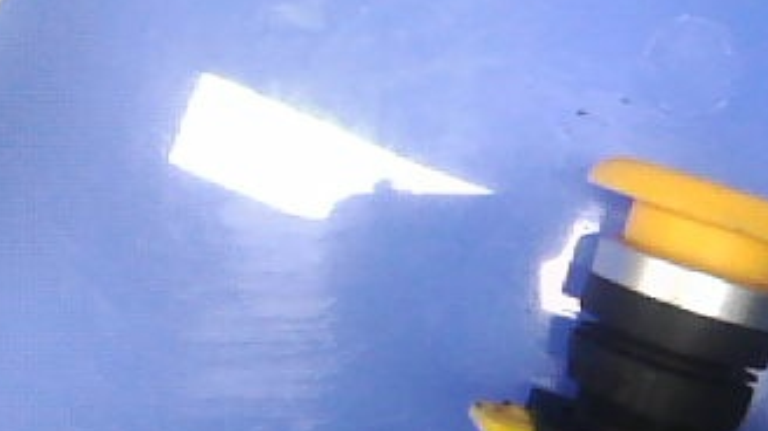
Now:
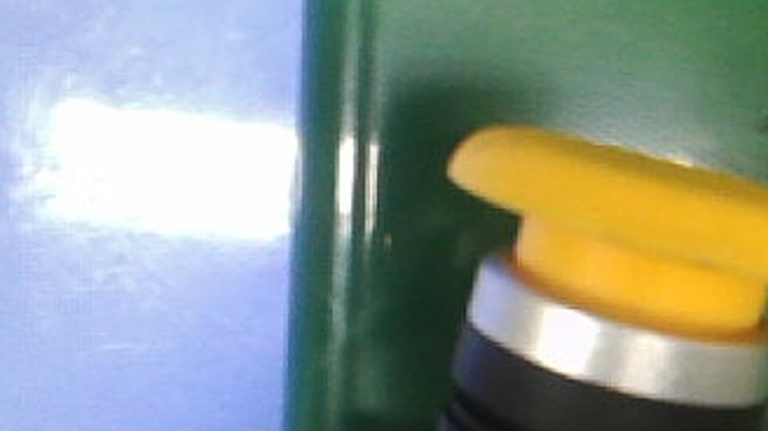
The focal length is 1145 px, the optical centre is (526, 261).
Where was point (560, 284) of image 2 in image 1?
moved
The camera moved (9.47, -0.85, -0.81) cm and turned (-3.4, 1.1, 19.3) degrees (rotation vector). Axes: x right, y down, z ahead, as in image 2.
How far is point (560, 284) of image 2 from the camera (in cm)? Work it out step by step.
Same point in image 1: it moved, so can't triangulate
Depth ≈ 10.7 cm
